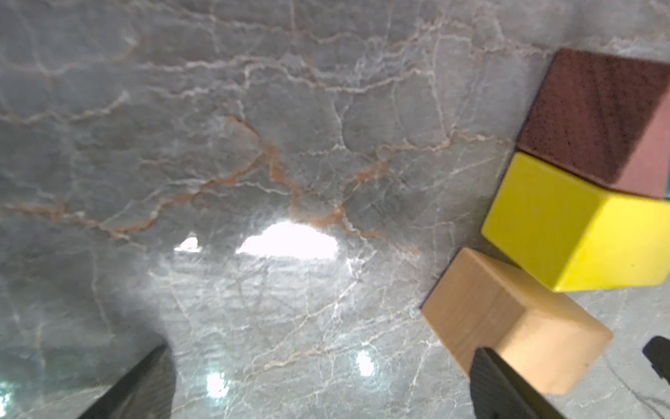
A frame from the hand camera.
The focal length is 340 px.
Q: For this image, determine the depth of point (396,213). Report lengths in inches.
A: 3.8
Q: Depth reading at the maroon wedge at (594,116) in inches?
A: 3.6
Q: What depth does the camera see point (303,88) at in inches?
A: 2.8
